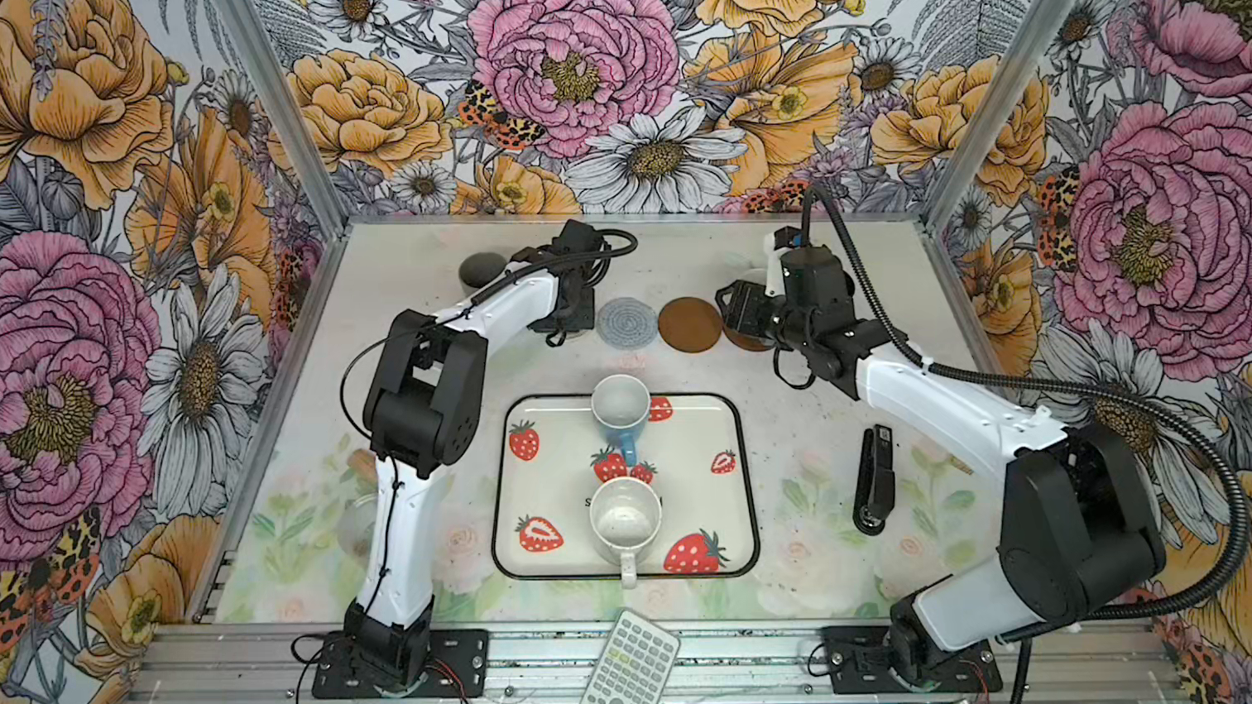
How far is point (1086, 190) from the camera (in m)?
0.891
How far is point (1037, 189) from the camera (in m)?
0.995
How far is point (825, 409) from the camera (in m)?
0.982
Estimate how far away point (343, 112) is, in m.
1.098
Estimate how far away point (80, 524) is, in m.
0.670
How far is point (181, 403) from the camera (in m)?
0.826
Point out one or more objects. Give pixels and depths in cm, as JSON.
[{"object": "blue white mug", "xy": [621, 402], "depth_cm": 92.8}, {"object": "black handle tool", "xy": [875, 496], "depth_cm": 83.5}]
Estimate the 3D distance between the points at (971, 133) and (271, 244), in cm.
123.5
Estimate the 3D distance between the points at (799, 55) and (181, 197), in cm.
93.5
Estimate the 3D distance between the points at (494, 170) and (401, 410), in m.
0.706
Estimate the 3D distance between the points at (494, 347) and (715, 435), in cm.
43.3
